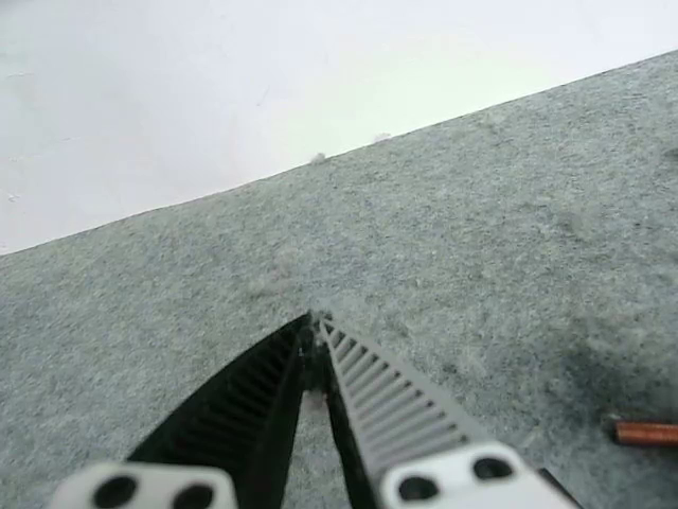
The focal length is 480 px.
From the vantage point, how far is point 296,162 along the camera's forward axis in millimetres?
536

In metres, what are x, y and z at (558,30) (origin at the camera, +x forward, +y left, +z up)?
(0.477, -0.219, 0.226)

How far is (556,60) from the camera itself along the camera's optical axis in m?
0.49

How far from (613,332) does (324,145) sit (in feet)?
1.14

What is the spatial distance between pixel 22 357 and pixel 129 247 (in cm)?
14.1

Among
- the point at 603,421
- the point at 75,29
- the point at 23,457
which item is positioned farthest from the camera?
the point at 75,29

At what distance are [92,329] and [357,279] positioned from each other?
237mm

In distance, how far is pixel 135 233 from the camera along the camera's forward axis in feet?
1.71

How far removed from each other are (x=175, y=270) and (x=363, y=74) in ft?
0.88

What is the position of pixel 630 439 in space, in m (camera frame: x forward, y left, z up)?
(0.222, -0.136, -0.084)

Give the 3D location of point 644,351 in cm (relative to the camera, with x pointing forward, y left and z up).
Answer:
(25.9, -16.5, -5.1)

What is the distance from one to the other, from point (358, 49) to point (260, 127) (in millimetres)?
128

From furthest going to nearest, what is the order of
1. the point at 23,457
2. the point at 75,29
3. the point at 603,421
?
the point at 75,29, the point at 23,457, the point at 603,421

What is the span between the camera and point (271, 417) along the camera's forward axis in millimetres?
95

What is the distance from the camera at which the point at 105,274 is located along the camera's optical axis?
1.560 feet

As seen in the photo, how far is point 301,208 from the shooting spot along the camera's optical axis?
46.6 centimetres

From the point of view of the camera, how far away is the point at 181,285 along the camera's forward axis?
16.66 inches

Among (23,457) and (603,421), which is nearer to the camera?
(603,421)

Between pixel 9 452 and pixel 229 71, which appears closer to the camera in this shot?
pixel 9 452

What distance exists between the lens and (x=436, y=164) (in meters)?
0.46

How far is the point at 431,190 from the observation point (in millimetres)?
429

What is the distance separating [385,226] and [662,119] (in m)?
0.26

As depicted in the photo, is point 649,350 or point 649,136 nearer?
point 649,350
